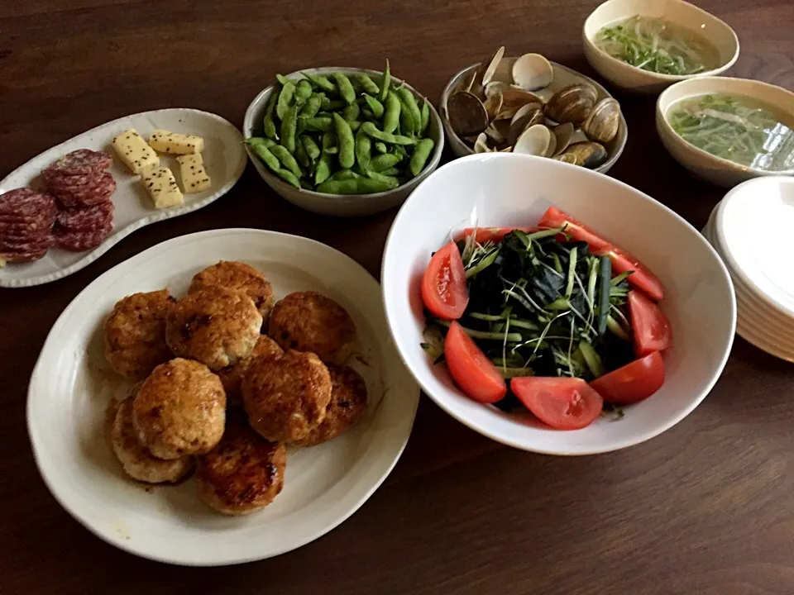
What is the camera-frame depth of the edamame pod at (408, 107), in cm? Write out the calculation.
Edges: (401, 85), (419, 133)
Physical size parallel to the image plane ≈ 4.3 cm
Size in pixels = √((419 - 401)² + (133 - 85)²) = 51 px
Focal length ≈ 660 px
Distance = focal length · physical size / size in pixels = 660 · 4.3 / 51 = 55.6 cm
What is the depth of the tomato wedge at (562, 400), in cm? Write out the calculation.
Edges: (517, 397), (602, 398)
Physical size parallel to the image plane ≈ 5.1 cm
Size in pixels = √((602 - 517)² + (398 - 397)²) = 85 px
Distance = focal length · physical size / size in pixels = 660 · 5.1 / 85 = 39.6 cm
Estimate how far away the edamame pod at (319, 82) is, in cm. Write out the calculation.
Edges: (303, 73), (336, 89)
Physical size parallel to the image plane ≈ 3.2 cm
Size in pixels = √((336 - 303)² + (89 - 73)²) = 37 px
Distance = focal length · physical size / size in pixels = 660 · 3.2 / 37 = 57.1 cm
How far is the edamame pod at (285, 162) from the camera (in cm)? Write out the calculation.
Edges: (273, 144), (301, 176)
Physical size parallel to the image plane ≈ 3.3 cm
Size in pixels = √((301 - 273)² + (176 - 144)²) = 43 px
Distance = focal length · physical size / size in pixels = 660 · 3.3 / 43 = 50.7 cm
